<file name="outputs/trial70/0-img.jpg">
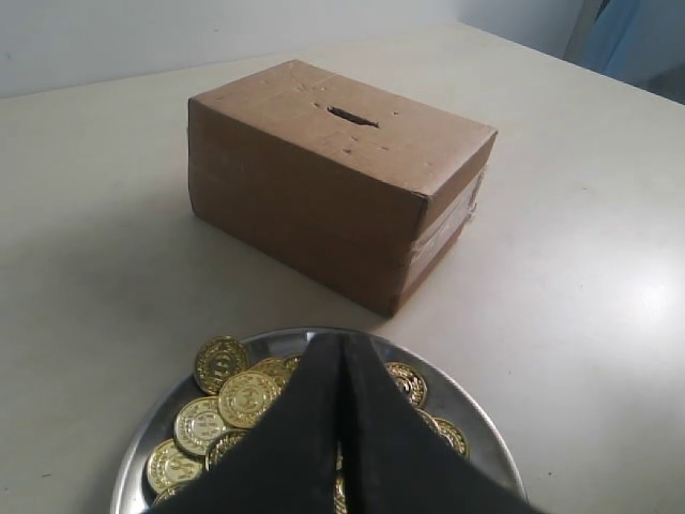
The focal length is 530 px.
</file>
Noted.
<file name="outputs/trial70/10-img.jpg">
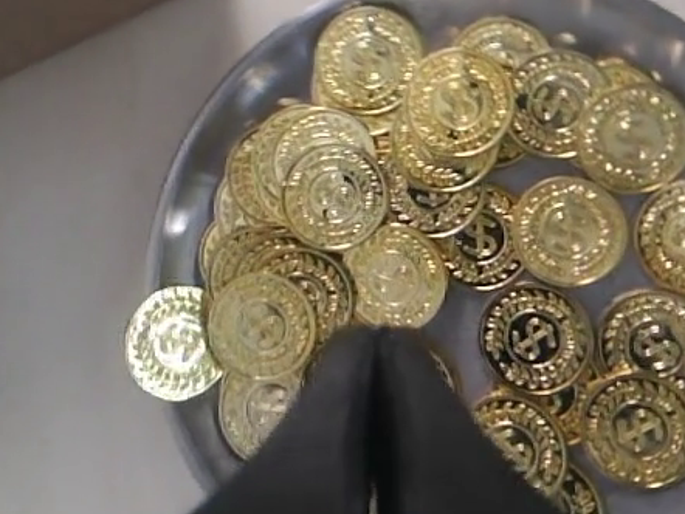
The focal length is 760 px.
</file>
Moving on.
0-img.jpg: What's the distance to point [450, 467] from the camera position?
0.069 metres
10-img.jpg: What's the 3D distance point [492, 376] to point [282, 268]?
0.074 metres
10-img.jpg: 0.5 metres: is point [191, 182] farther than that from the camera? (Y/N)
N
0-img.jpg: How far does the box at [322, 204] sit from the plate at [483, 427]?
0.169 metres
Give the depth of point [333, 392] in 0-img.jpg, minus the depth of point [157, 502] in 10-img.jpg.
-0.175 metres
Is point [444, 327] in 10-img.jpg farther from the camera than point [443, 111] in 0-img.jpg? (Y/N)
N
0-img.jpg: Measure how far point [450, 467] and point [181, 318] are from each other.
0.312 metres
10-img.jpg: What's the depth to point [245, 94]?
0.242 metres
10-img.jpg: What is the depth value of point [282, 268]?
0.243 metres
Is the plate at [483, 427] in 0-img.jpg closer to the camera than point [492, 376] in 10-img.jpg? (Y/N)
N
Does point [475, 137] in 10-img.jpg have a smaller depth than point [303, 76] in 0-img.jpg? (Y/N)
Y
